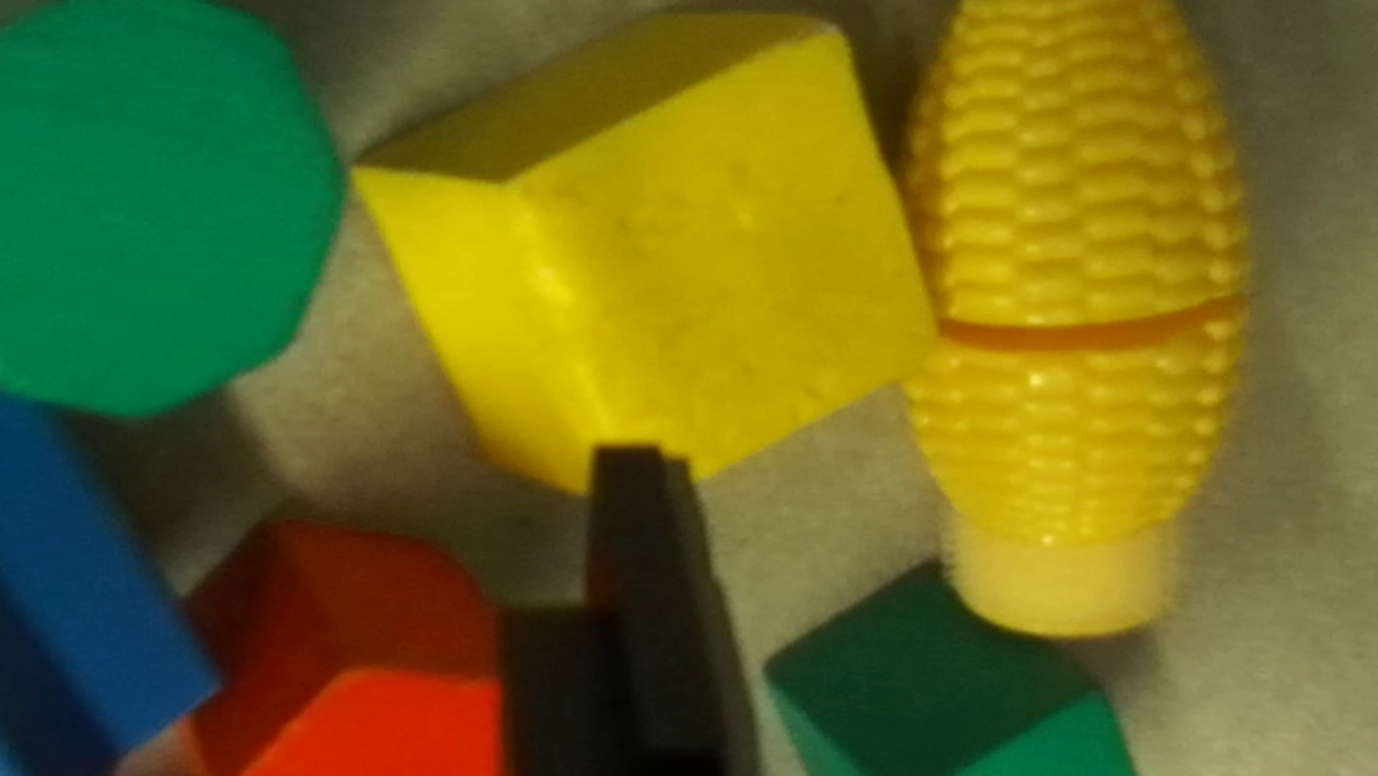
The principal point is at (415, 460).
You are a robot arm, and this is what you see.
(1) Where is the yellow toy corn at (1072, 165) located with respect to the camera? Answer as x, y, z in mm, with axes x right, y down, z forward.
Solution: [66, -31, 199]
